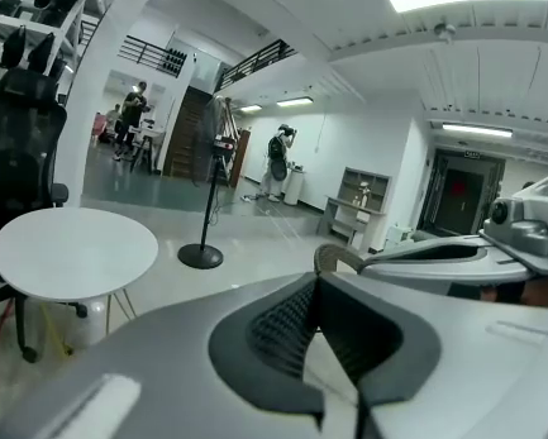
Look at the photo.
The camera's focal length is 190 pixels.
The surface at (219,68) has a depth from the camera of 7.24 meters.
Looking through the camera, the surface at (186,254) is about 1.76 meters away.
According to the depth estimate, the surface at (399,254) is 0.12 meters from the camera.
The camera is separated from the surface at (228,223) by 2.37 meters.
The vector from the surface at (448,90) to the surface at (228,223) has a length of 3.87 meters.
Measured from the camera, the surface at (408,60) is 1.58 meters away.
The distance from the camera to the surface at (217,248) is 2.08 meters.
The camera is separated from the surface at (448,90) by 1.77 meters.
